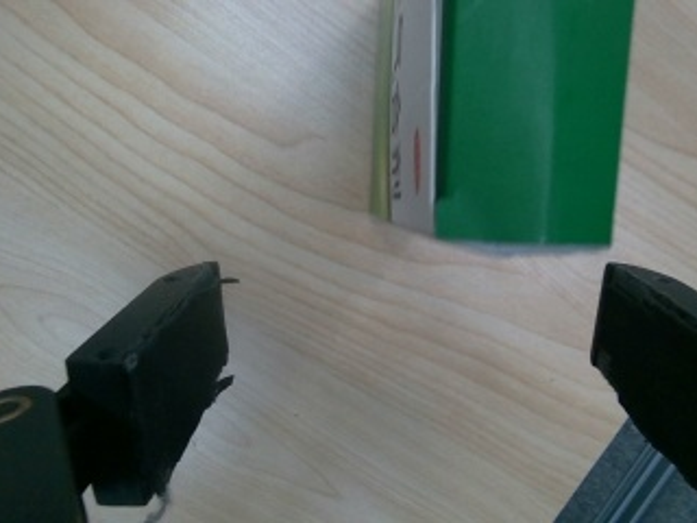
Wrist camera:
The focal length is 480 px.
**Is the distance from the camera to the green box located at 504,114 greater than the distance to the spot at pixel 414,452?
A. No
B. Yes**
A

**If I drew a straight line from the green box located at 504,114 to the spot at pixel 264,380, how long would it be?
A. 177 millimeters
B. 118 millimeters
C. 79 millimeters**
A

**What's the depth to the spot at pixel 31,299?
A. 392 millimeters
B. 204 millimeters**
B

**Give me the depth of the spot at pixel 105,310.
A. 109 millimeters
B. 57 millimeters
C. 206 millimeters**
C

